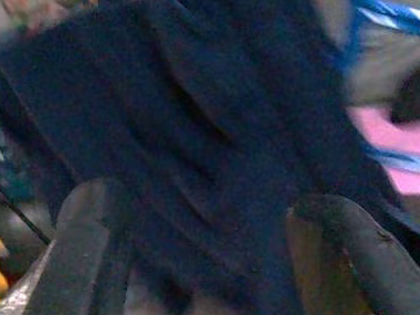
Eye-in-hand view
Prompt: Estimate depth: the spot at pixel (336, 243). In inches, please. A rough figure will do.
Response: approximately 3in

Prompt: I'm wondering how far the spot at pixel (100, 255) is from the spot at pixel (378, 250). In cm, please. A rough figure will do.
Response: approximately 4cm

